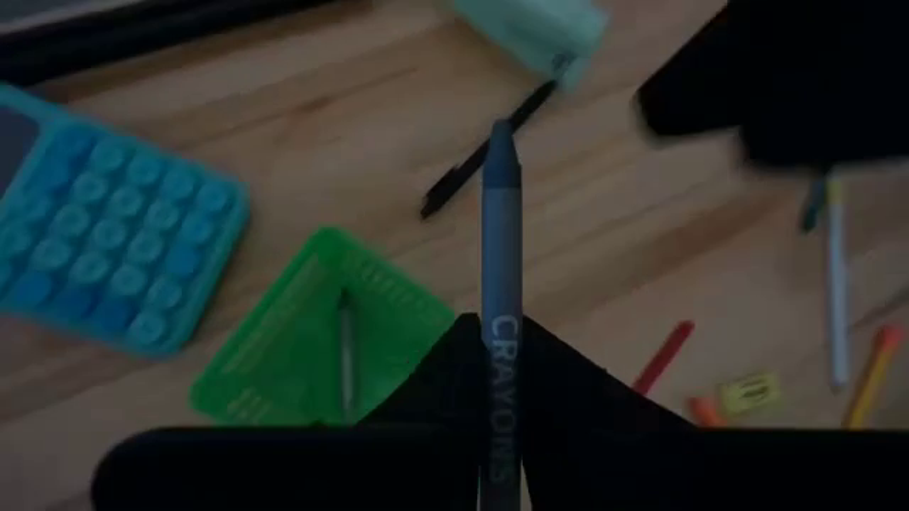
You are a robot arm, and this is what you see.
The approach depth from the fingertips to the slim dark pen @ (x=446, y=186) is about 21.5 cm.
The remaining forward travel before the fingers are even with the blue calculator is 14.5 cm.
Measured sideways from the fingers, the position of the blue calculator is 19.4 cm to the left.
